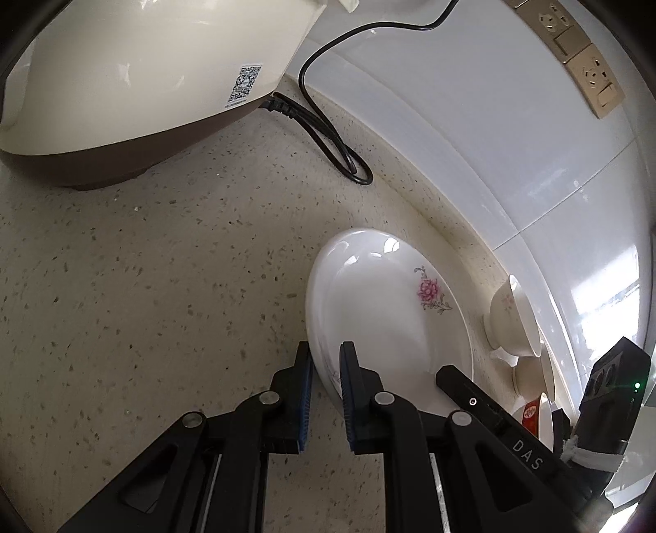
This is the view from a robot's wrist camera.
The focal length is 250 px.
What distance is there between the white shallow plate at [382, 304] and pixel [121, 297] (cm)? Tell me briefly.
approx 14.7 cm

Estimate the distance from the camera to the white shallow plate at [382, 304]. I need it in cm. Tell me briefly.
It's 15.8 cm away.

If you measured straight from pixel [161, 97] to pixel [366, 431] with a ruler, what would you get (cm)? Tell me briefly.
Just about 14.9 cm.

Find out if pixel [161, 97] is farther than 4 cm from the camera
yes

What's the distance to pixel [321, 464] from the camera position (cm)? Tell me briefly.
It's 9.7 cm away.

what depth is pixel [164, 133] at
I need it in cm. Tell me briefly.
Close to 9.6 cm.

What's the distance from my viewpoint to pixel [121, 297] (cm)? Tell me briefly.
I'd say 8.6 cm.

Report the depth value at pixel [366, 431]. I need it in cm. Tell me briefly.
It's 6.0 cm away.

